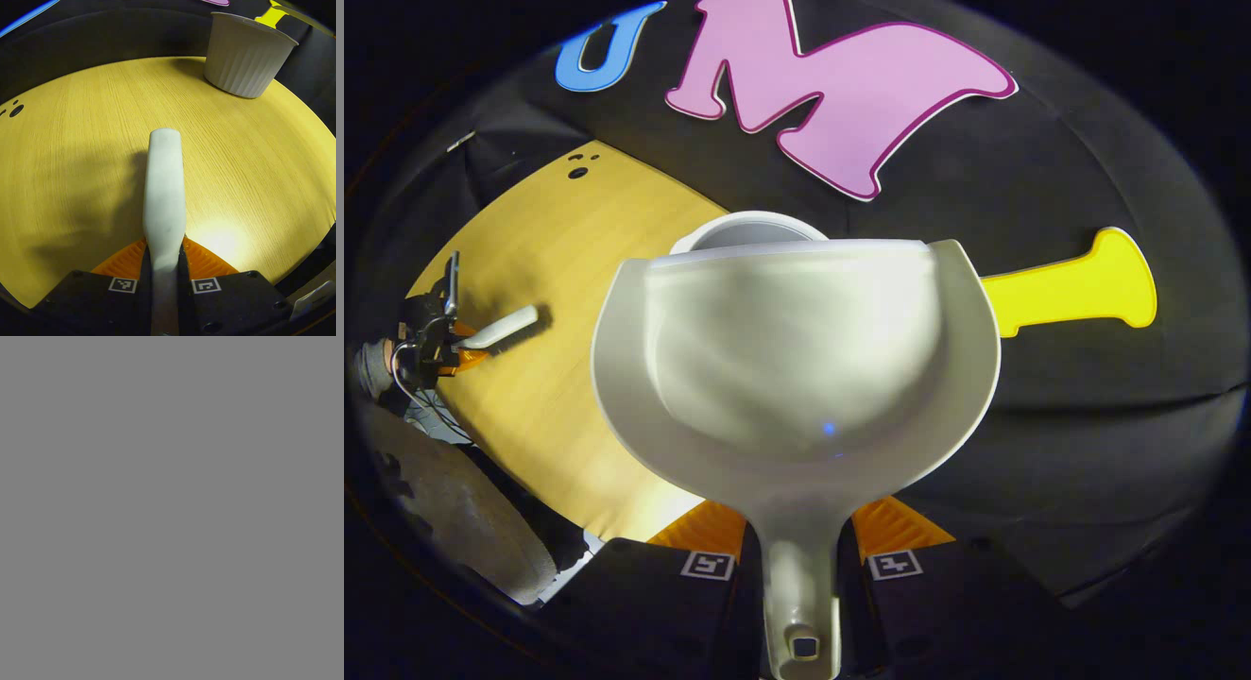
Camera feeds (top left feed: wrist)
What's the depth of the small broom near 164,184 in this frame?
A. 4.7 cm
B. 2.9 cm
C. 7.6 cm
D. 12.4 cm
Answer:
D
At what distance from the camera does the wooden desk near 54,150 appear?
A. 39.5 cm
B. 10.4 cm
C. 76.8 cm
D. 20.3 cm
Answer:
D
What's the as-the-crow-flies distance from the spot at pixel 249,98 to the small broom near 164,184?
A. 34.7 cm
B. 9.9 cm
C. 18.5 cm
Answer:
A
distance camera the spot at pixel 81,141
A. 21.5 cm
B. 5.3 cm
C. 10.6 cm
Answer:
A
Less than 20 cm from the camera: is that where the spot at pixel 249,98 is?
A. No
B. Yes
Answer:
A
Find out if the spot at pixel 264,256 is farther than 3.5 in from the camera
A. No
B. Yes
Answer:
B
